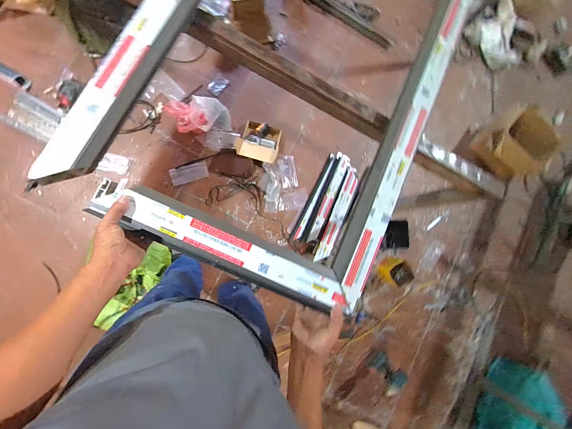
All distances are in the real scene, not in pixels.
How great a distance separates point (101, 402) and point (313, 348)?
1.119ft

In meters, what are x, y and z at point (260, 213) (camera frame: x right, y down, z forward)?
(-0.139, -0.007, 1.353)

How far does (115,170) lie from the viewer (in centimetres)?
125.5

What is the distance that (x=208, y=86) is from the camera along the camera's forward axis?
1.354m

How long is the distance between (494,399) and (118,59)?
8.249 ft

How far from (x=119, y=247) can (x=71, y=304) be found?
10.0 cm

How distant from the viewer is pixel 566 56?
1.751m

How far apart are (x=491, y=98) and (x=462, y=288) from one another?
119.1 cm

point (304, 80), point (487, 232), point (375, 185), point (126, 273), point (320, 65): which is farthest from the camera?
point (320, 65)

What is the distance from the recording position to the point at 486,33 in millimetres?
1585

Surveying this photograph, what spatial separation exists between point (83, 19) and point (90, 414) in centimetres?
166.6

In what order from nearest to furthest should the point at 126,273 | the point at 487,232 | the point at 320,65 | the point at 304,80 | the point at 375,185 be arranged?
the point at 126,273 < the point at 375,185 < the point at 304,80 < the point at 487,232 < the point at 320,65

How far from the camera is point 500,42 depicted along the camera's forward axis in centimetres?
154.1

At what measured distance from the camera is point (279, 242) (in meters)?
1.348

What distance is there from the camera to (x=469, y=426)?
1.595 meters

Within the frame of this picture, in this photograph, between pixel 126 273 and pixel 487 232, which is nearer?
pixel 126 273

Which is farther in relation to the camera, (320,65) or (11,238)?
(320,65)

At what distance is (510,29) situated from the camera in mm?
1501

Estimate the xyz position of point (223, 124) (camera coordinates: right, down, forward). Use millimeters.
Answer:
(-334, -483, 1334)

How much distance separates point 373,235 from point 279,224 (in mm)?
877

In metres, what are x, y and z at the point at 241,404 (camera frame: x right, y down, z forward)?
(-0.047, 0.199, 0.261)

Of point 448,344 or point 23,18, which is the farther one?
point 448,344

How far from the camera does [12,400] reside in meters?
0.279
